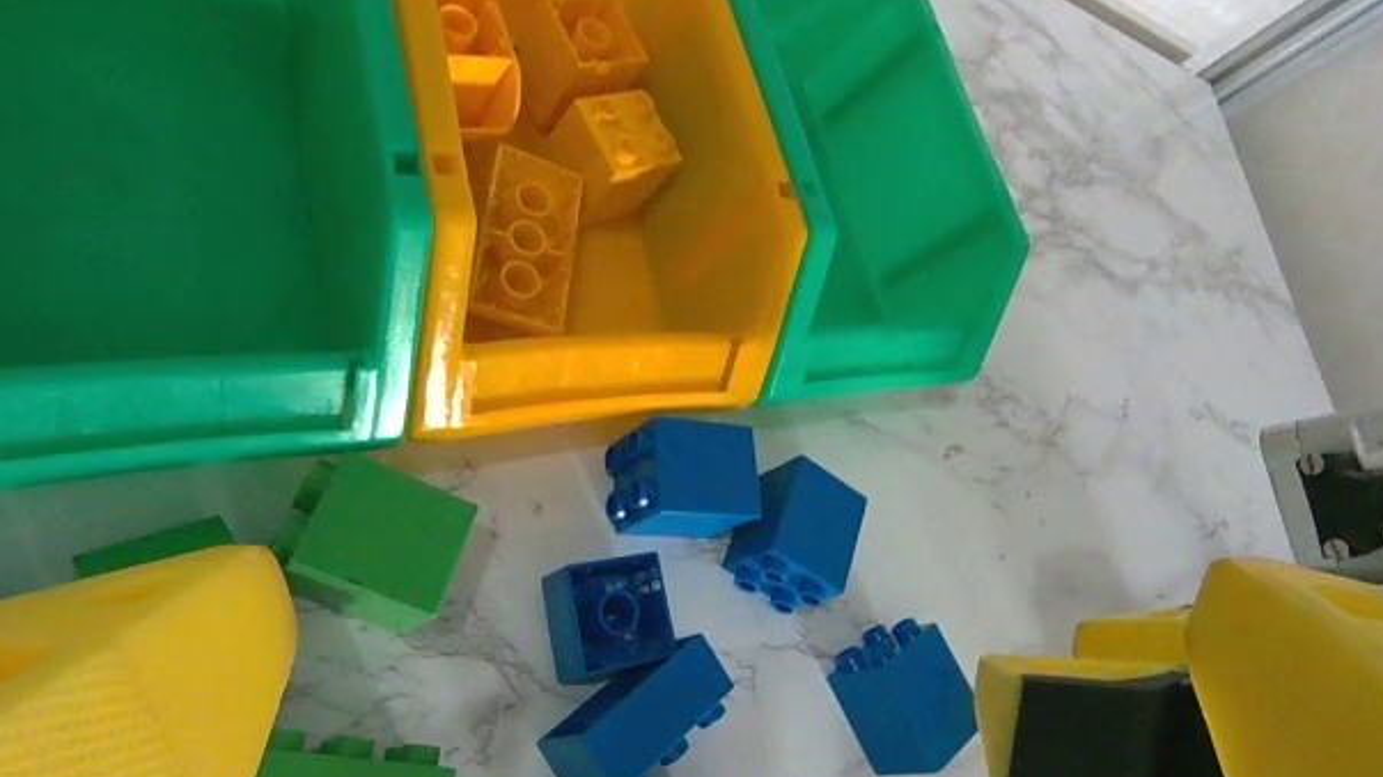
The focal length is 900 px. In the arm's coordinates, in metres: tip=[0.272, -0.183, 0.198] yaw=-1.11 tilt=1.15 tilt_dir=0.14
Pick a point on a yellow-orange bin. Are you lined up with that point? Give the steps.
Yellow-orange bin: at (680, 285)
Going straight down, the gripper lands at: (353, 728)
Gap right in the picture ≈ 0.085 m
Gap up in the picture ≈ 0.158 m
Picture right, in the arm's axes = (cos(yaw), sin(yaw)) = (cos(-1.11), sin(-1.11)) = (0.445, -0.896)
Picture up, in the arm's axes = (-sin(yaw), cos(yaw)) = (0.896, 0.445)
Move = gap right · picture right + gap up · picture up = 0.085 · (0.445, -0.896) + 0.158 · (0.896, 0.445) = (0.179, -0.006) m
New position = tip + move = (0.272, -0.183) + (0.179, -0.006) = (0.451, -0.189) m
Distance to move = √(0.179² + (-0.006)²) = 0.179 m
Lined up (within 0.02 m)? 0.179 ≥ 0.02, so no
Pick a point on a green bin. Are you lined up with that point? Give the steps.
Green bin: at (913, 250)
Going straight down, the gripper lands at: (353, 728)
Gap right in the picture ≈ 0.195 m
Gap up in the picture ≈ 0.209 m
Picture right, in the arm's axes = (cos(yaw), sin(yaw)) = (cos(-1.11), sin(-1.11)) = (0.445, -0.896)
Picture up, in the arm's axes = (-sin(yaw), cos(yaw)) = (0.896, 0.445)
Move = gap right · picture right + gap up · picture up = 0.195 · (0.445, -0.896) + 0.209 · (0.896, 0.445) = (0.274, -0.082) m
New position = tip + move = (0.272, -0.183) + (0.274, -0.082) = (0.546, -0.265) m
Distance to move = √(0.274² + (-0.082)²) = 0.286 m
Lined up (within 0.02 m)? 0.286 ≥ 0.02, so no
